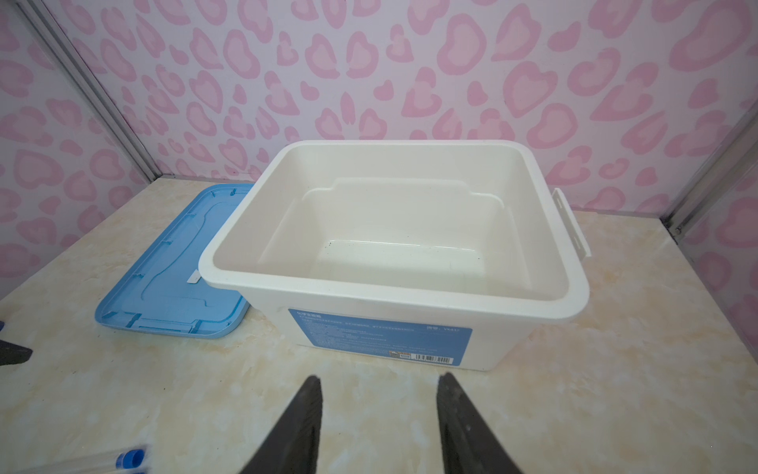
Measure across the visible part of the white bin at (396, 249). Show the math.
Physical size ~ 25.8 cm
Opposite edges: (394, 141), (394, 357)
Size in the image = 357 - 141 = 216 px
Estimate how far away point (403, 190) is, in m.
0.398
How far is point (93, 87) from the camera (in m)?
0.591
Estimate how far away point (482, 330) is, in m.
0.232
